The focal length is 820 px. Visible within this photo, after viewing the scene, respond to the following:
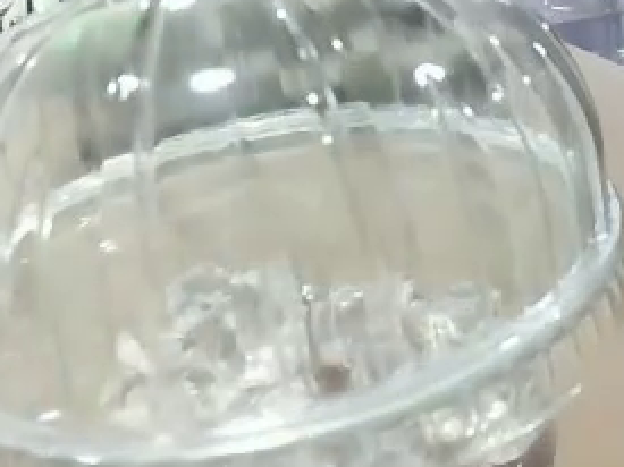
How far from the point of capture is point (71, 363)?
0.089 m

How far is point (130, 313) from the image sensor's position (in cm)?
8.9

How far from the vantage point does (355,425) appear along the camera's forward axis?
81 mm

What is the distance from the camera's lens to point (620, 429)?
0.290 meters

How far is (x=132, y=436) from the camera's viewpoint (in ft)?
0.271

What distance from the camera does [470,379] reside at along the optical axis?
0.084 meters

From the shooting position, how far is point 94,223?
0.092 metres

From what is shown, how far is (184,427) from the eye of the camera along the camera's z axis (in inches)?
3.28

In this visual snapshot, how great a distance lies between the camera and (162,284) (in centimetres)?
8.9
